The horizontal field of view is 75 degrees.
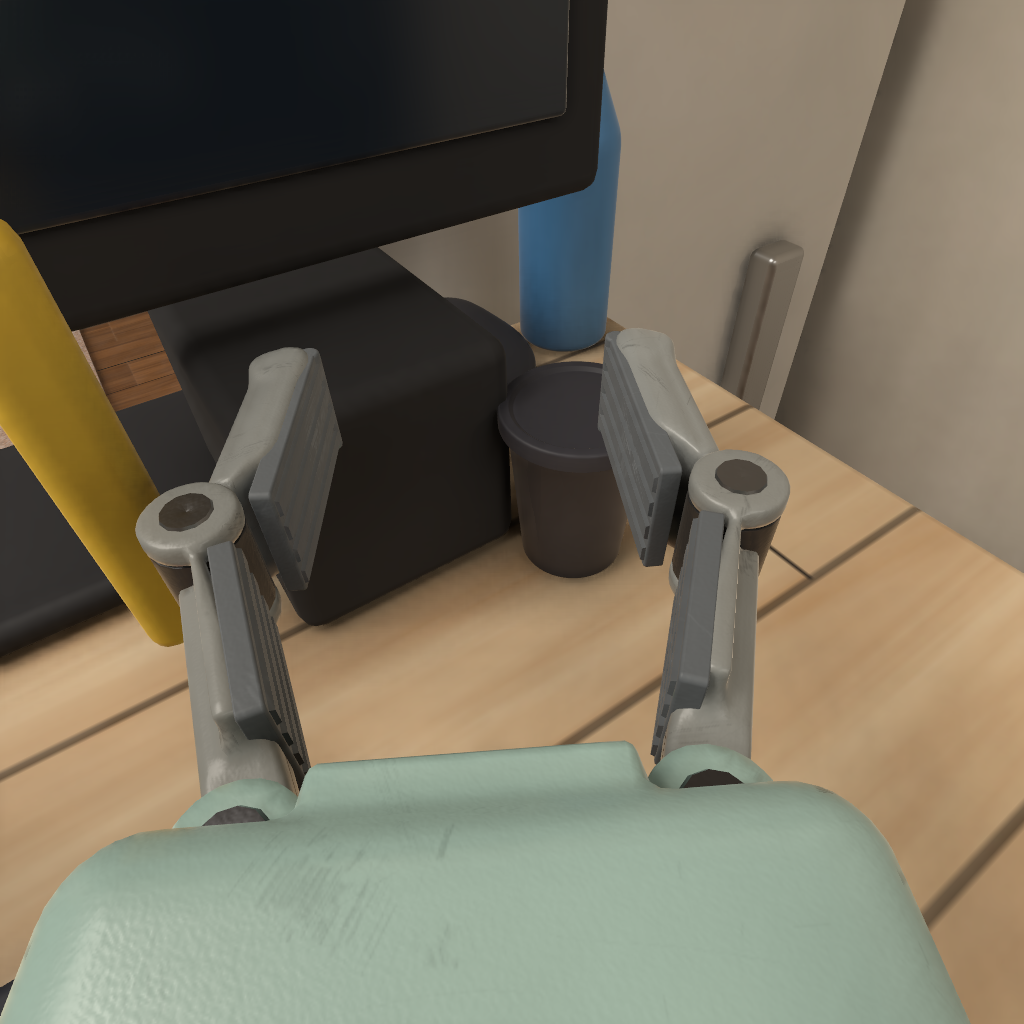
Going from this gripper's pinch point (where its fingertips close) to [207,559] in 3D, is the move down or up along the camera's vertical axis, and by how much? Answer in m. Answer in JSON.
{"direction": "down", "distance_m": 0.025}

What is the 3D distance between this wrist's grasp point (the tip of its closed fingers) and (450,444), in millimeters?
158

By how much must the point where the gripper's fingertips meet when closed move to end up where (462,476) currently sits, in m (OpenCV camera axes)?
(-0.014, 0.002, 0.173)

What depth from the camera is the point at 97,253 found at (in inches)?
9.13

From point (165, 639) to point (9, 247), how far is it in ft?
0.27

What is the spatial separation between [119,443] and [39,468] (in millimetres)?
12

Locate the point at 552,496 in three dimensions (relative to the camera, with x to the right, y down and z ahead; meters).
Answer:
(0.018, -0.007, 0.294)

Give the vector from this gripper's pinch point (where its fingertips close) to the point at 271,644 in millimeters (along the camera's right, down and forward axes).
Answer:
(-26, 38, -39)

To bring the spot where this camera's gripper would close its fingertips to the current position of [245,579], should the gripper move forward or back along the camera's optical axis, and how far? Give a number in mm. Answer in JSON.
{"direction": "back", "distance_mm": 42}

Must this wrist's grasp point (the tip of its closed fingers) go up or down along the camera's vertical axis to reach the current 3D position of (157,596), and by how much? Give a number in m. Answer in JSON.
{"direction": "down", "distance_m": 0.035}

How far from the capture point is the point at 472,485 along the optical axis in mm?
315

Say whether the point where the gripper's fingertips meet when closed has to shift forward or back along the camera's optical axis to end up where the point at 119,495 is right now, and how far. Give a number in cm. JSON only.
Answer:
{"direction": "back", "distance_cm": 1.9}

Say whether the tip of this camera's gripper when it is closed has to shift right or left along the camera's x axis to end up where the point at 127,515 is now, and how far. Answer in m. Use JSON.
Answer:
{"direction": "left", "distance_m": 0.060}

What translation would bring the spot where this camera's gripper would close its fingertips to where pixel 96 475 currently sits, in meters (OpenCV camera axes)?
(-0.061, 0.012, -0.023)

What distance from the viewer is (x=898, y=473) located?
1.02 meters

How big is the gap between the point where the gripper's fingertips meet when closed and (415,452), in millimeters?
151

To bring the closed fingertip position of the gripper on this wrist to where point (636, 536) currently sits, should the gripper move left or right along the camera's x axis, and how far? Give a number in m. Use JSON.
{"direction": "right", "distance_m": 0.032}

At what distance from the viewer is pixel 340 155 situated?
0.826 ft

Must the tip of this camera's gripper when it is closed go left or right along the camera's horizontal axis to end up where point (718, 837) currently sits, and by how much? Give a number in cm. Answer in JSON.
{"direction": "right", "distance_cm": 2.5}

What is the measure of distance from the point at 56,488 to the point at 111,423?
14mm
